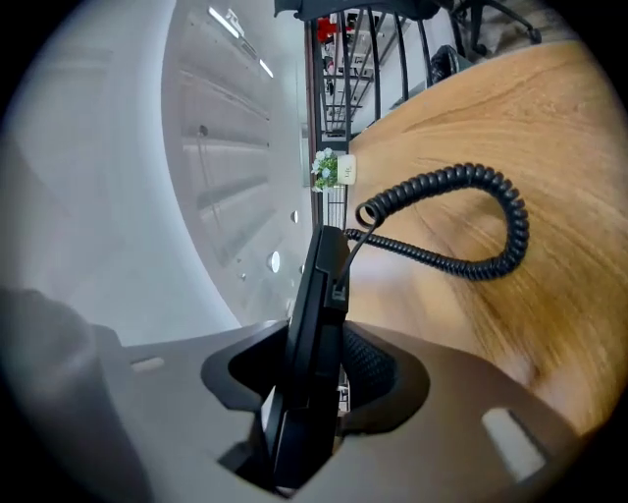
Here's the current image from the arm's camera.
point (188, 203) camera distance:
1.13 m
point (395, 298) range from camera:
0.23 m
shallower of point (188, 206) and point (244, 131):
Point (188, 206)
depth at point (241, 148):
3.28 m
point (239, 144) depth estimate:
3.19 m
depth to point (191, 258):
1.32 m
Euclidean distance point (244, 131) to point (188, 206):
3.69 m
